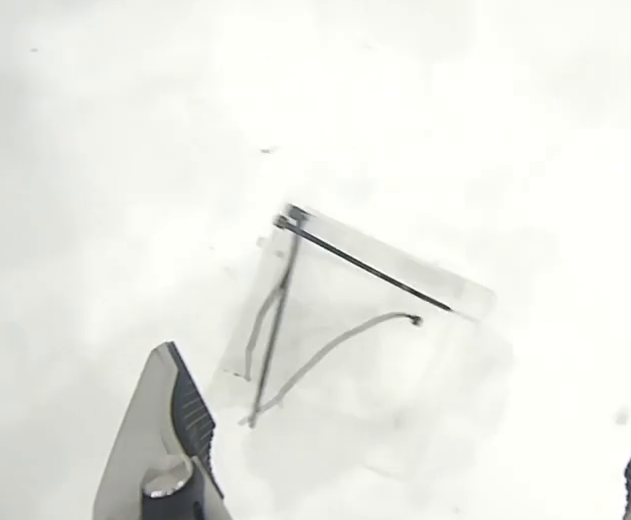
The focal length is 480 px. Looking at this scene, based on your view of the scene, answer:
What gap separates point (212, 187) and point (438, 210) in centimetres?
10.5

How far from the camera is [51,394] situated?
0.808 ft

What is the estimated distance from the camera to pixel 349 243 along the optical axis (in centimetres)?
23.1

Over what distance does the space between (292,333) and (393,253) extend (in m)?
0.063

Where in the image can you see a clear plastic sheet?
(329,300)

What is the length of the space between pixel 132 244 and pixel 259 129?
7.9cm

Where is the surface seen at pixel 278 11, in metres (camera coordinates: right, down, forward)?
(-0.015, -0.109, 0.223)

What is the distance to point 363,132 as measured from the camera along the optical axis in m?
0.226

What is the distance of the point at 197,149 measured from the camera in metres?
0.230

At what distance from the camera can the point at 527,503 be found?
0.784 feet

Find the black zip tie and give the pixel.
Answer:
(361, 264)

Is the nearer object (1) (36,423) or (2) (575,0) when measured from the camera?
(2) (575,0)

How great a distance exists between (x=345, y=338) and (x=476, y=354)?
6.8 centimetres

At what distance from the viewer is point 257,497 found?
9.76 inches

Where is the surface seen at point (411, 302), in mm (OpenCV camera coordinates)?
(49, 19, 232)

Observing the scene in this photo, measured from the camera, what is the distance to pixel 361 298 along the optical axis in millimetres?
234

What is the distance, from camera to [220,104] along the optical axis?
8.97 inches
